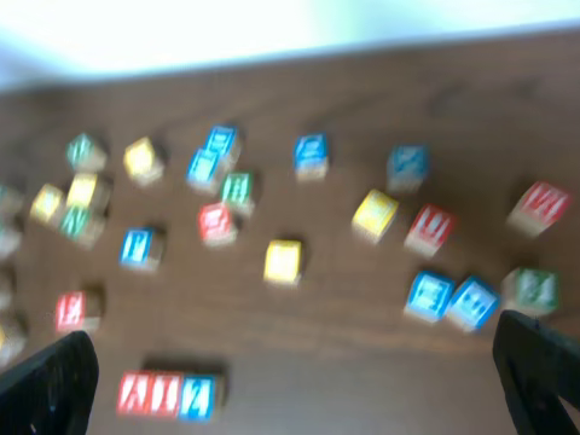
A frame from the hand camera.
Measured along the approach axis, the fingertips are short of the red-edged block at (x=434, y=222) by 25 cm.
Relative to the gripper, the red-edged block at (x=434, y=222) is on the right.
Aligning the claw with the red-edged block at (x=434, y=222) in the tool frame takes 14 cm right and 8 cm down.
